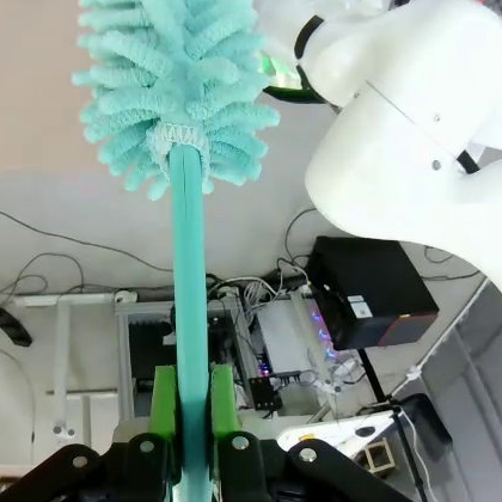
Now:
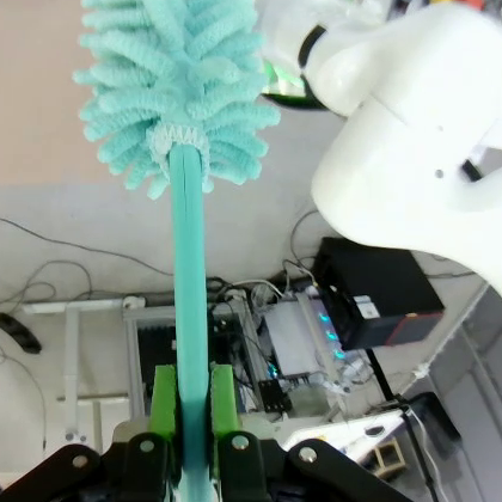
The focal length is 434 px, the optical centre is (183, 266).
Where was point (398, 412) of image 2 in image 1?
[389, 413]
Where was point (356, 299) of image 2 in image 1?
[350, 299]
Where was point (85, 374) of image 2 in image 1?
[75, 368]
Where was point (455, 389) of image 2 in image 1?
[448, 391]
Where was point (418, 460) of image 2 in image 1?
[408, 462]
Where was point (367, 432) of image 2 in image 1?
[357, 432]
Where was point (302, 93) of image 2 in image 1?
[299, 86]
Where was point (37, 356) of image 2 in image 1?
[27, 349]
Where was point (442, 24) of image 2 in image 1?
[442, 14]
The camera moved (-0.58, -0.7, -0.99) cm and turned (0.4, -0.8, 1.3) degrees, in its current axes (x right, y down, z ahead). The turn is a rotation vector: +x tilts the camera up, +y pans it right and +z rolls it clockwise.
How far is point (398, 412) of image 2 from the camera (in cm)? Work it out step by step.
In image 1: (389, 413)
Lens distortion: too large to triangulate
Depth ≈ 159.0 cm
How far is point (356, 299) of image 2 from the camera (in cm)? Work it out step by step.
In image 1: (350, 299)
Lens distortion: too large to triangulate
Depth ≈ 166.8 cm
